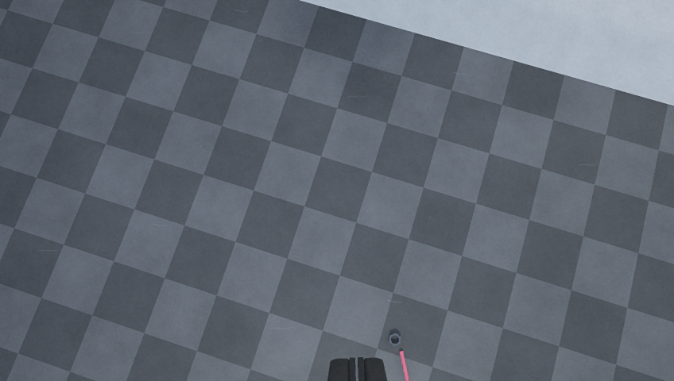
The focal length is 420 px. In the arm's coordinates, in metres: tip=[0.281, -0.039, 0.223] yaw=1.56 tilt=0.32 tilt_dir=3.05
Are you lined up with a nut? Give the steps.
Nut: pixel (398, 341)
Going straight down, the gripper lands at: (347, 300)
Offset right in the image ≈ 0.042 m
Offset up in the image ≈ -0.036 m
Image right, in the arm's axes = (cos(yaw), sin(yaw)) = (cos(1.56), sin(1.56)) = (0.011, 1.000)
Image up, in the arm's axes = (-sin(yaw), cos(yaw)) = (-1.000, 0.011)
Move = offset right * image right + offset up * image up = 0.042 * (0.011, 1.000) + (-0.036) * (-1.000, 0.011) = (0.036, 0.042) m
Target = tip + move = (0.281, -0.039) + (0.036, 0.042) = (0.317, 0.003) m
Length of the move = sqrt(0.036^2 + 0.042^2) = 0.055 m
Lined up (within 0.02 m)? 0.055 >= 0.02, so no
